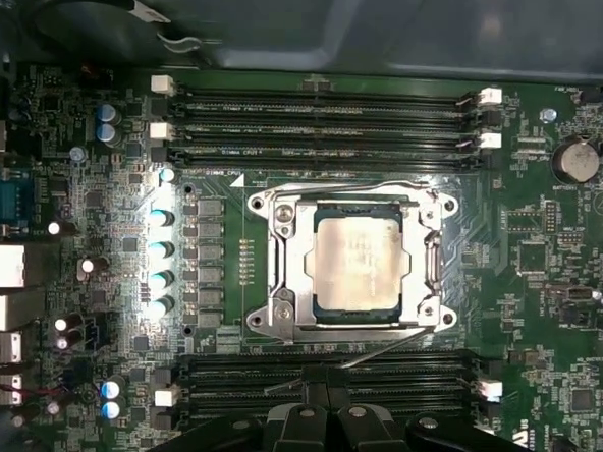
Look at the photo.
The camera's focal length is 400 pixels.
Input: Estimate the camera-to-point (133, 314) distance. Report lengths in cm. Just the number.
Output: 18.9
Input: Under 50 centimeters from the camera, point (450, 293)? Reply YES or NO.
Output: YES
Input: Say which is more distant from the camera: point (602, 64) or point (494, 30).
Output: point (602, 64)
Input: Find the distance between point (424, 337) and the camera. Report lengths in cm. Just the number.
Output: 19.9
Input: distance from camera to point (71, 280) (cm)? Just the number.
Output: 18.6
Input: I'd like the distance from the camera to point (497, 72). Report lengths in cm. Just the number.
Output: 19.6
